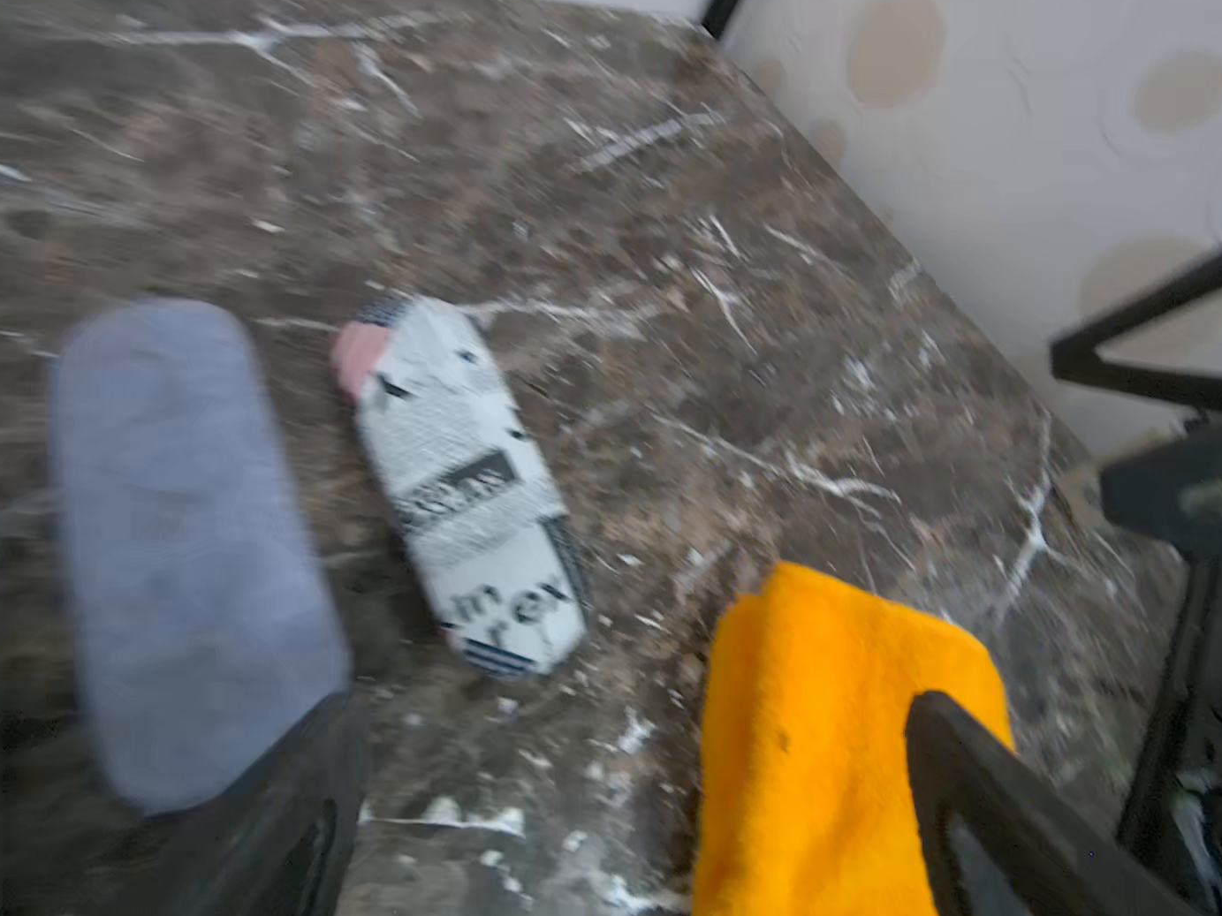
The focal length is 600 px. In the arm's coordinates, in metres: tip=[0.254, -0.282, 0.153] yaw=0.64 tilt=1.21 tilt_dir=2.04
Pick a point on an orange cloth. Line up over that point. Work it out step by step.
Orange cloth: pixel (824, 658)
Going straight down, the gripper lands at: (454, 827)
Gap right in the picture: about 0.121 m
Gap up in the picture: about 0.050 m
Picture right, in the arm's axes = (cos(yaw), sin(yaw)) = (cos(0.64), sin(0.64)) = (0.802, 0.597)
Picture up, in the arm's axes = (-sin(yaw), cos(yaw)) = (-0.597, 0.802)
Move = gap right * picture right + gap up * picture up = 0.121 * (0.802, 0.597) + 0.050 * (-0.597, 0.802) = (0.067, 0.112) m
Target = tip + move = (0.254, -0.282) + (0.067, 0.112) = (0.321, -0.170) m
Length of the move = sqrt(0.067^2 + 0.112^2) = 0.131 m
Lined up before the move (within 0.02 m)? 0.131 >= 0.02, so no
